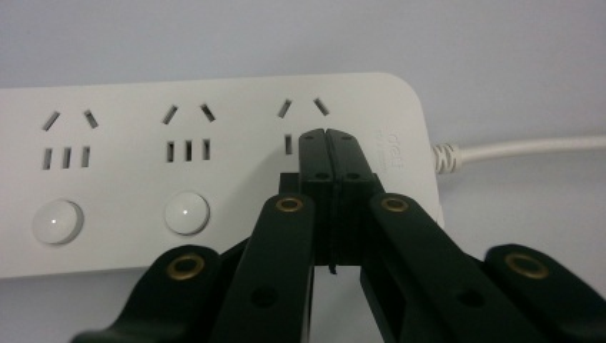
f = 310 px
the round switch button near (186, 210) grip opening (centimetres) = 1.5
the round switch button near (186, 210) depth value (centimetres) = 10.5
